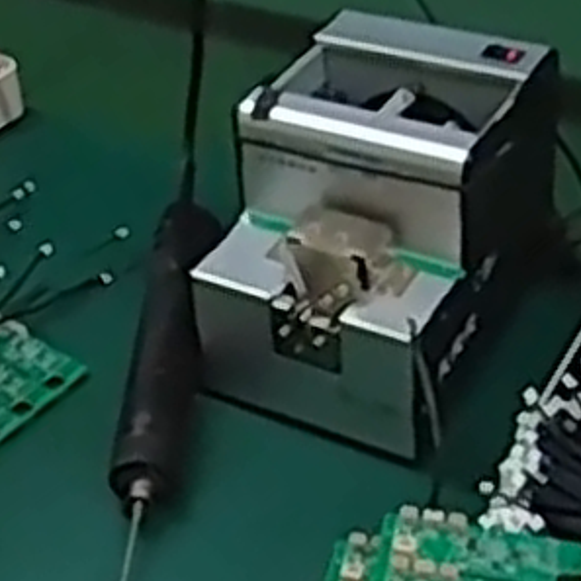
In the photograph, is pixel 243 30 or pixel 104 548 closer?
pixel 104 548

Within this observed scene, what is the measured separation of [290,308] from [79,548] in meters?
0.151

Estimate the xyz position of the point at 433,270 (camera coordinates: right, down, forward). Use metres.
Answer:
(0.069, -0.010, 0.660)

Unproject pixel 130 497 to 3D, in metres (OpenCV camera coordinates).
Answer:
(-0.076, 0.097, 0.643)

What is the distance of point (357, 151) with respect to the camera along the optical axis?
0.647 m

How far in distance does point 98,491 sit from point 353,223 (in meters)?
0.181

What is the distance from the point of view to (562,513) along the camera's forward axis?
60.1 cm

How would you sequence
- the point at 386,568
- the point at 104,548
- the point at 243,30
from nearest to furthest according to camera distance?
the point at 386,568 → the point at 104,548 → the point at 243,30

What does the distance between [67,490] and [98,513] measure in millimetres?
25

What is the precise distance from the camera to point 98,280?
2.595ft

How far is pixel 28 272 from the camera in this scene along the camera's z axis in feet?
2.551

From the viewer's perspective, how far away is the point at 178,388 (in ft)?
2.268

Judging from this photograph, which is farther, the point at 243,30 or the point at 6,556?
the point at 243,30

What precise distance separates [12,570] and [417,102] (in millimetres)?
309

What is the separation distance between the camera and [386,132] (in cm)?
64.3

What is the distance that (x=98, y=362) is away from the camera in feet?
2.428

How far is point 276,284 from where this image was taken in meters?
0.663

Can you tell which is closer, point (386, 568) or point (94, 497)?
point (386, 568)

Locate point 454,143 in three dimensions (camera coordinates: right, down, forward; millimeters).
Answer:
(77, -69, 632)

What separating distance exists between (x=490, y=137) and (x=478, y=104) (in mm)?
45

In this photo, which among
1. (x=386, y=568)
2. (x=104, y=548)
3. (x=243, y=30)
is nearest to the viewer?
(x=386, y=568)

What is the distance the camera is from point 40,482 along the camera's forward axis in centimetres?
67.9

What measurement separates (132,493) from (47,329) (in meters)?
0.152
